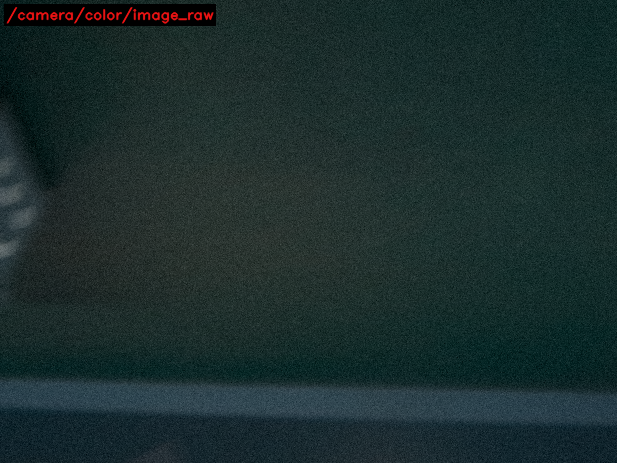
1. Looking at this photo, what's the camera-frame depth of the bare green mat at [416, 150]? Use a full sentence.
Relative to the camera, the bare green mat at [416, 150] sits at a depth of 21.5 cm.
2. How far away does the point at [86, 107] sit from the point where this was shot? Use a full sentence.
The photo places the point at [86, 107] at a depth of 20.5 cm.
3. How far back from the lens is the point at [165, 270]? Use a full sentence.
The camera is separated from the point at [165, 270] by 28.4 cm.
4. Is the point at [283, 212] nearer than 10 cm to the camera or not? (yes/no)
No
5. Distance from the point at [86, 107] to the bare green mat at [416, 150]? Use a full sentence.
The estimated distance from the point at [86, 107] to the bare green mat at [416, 150] is 14.5 cm.
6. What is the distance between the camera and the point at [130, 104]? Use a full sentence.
The point at [130, 104] has a depth from the camera of 20.4 cm.
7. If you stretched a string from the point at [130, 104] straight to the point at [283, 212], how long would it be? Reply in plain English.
Straight-line distance, the point at [130, 104] to the point at [283, 212]: 8.7 cm.
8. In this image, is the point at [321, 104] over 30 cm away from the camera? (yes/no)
No
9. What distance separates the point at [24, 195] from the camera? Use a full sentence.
The estimated depth of the point at [24, 195] from the camera is 22.0 cm.
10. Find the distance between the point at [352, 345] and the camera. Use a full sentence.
Relative to the camera, the point at [352, 345] sits at a depth of 33.5 cm.
